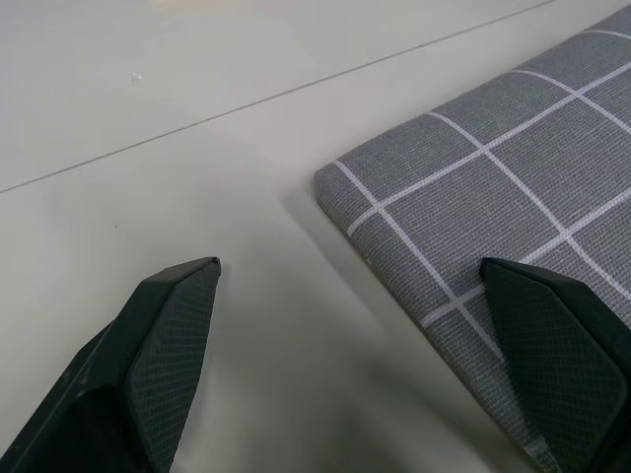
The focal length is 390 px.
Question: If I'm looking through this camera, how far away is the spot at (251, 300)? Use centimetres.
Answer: The depth is 11.3 cm.

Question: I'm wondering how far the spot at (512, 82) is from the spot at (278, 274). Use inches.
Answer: About 4.3 in.

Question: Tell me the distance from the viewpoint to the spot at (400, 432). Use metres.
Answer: It's roughly 0.094 m from the lens.

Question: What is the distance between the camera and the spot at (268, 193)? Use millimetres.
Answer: 136 mm, roughly.

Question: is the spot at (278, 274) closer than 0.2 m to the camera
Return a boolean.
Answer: True

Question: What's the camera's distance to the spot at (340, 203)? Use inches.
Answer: 4.6 in, roughly.

